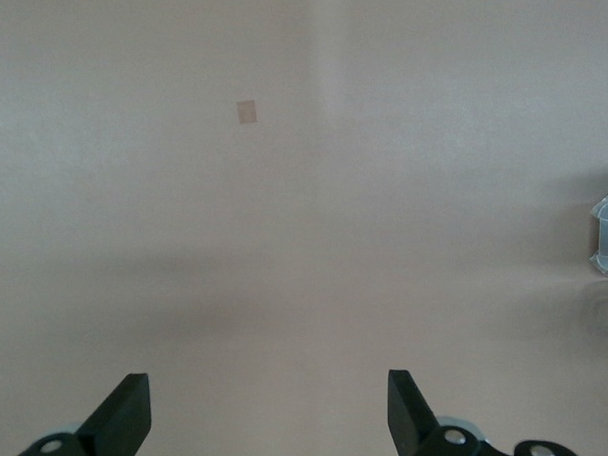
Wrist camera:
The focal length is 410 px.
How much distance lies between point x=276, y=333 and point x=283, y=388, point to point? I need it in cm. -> 8.3 cm
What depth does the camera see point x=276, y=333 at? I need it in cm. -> 57.2 cm
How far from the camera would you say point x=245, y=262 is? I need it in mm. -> 561 mm
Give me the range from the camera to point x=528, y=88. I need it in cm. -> 53.3 cm
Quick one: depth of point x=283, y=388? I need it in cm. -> 58.1 cm
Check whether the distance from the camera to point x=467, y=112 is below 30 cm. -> No
